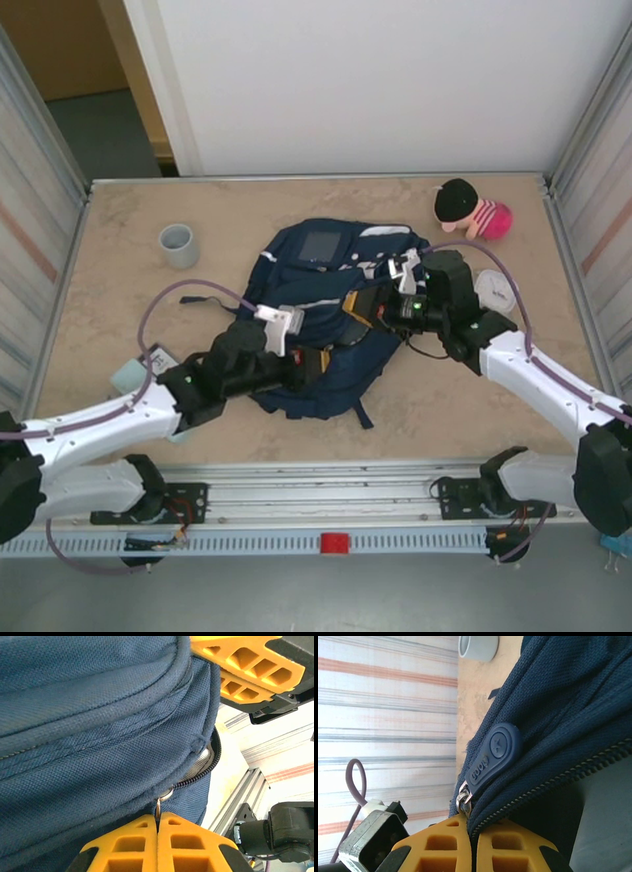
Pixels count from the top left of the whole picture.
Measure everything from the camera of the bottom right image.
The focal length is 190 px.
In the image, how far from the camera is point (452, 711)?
0.743 m

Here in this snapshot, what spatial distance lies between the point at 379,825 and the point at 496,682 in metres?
0.386

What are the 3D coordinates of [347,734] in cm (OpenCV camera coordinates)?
(-41.6, -6.1, 61.6)

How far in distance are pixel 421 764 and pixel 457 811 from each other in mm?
664

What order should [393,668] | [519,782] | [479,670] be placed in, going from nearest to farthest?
[519,782] < [479,670] < [393,668]

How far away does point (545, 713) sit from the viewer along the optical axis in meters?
0.066

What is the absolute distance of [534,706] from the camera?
0.215 ft

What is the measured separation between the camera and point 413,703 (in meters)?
0.685

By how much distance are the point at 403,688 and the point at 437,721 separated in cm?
16.1

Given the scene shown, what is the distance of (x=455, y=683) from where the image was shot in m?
0.731

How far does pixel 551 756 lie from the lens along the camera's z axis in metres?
0.060

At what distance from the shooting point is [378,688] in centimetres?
63.3

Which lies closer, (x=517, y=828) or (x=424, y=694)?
(x=517, y=828)

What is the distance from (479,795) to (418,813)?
0.731 meters

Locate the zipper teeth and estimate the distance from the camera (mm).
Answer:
(554, 779), 59 mm

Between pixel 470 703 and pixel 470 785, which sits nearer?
pixel 470 785

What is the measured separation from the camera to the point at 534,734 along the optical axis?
67 mm

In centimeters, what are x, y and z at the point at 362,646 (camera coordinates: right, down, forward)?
(-35.7, -33.5, 59.5)
